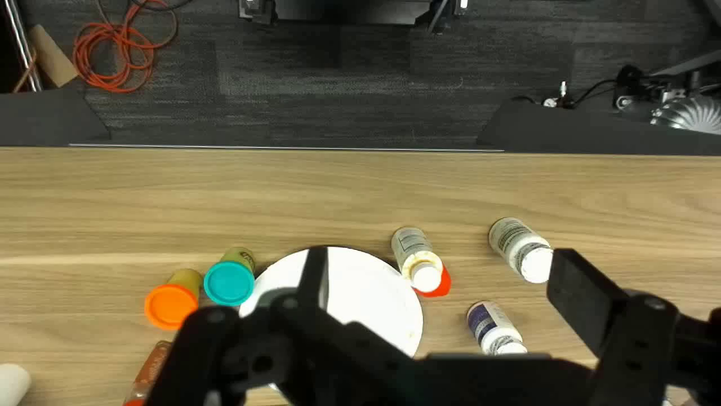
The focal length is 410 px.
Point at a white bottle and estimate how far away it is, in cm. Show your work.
Position in the image: (516, 246)
Edges: (509, 266), (535, 232)
Size in pixels = √((535 − 509)² + (266 − 232)²) = 43 px
True size ≈ 4.5 cm
Distance = focal length × true size ÷ size in pixels = 410 × 4.5 ÷ 43 = 42.9 cm
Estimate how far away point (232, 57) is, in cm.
141.2
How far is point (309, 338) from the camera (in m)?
0.096
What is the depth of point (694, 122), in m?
1.057
